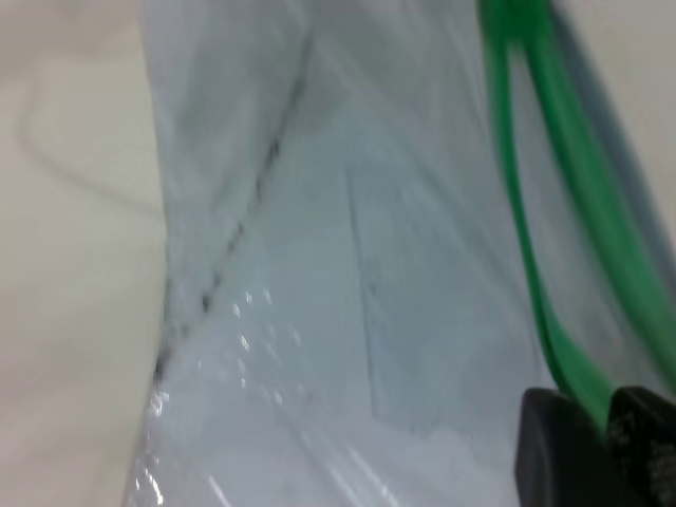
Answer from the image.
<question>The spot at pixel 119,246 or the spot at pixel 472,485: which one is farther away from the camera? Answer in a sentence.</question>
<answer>Between the spot at pixel 119,246 and the spot at pixel 472,485, the more distant from the lens is the spot at pixel 119,246.</answer>
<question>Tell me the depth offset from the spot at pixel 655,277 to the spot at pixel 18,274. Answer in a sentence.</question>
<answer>From the viewpoint, the spot at pixel 18,274 is farther than the spot at pixel 655,277 by approximately 51 millimetres.</answer>
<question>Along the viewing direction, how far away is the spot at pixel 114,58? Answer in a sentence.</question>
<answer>In camera coordinates, the spot at pixel 114,58 has a depth of 333 millimetres.</answer>
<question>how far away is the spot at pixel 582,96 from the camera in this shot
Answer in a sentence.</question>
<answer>The estimated depth of the spot at pixel 582,96 from the camera is 289 millimetres.</answer>
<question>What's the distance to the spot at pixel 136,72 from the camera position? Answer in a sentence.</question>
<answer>From the look of it, the spot at pixel 136,72 is 330 millimetres from the camera.</answer>
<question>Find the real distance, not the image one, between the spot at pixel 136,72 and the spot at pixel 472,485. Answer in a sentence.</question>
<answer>The actual distance between the spot at pixel 136,72 and the spot at pixel 472,485 is close to 254 millimetres.</answer>
